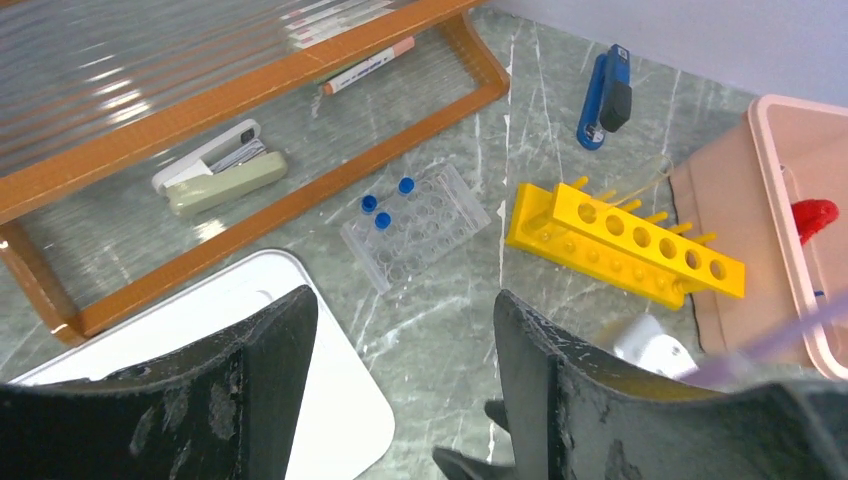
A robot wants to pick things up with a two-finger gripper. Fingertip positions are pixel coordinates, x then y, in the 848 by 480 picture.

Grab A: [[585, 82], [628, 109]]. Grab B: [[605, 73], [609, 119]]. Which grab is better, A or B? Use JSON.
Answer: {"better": "A", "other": "too_narrow"}

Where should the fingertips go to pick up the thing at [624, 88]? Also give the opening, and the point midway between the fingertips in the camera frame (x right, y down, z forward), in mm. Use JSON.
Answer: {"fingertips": [[583, 81], [630, 132]], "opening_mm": 87, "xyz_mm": [231, -171, 539]}

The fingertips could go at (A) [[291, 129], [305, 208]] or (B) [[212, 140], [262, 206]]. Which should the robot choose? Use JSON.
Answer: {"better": "B", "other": "slips"}

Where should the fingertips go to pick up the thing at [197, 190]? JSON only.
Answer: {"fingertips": [[203, 139], [243, 219]]}

